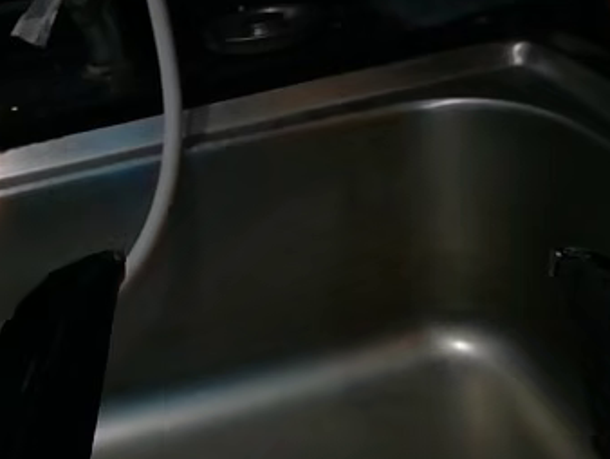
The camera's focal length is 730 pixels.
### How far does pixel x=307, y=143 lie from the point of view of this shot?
About 18.0 inches

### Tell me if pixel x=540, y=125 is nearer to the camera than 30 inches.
Yes

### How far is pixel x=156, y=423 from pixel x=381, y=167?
About 9.4 inches

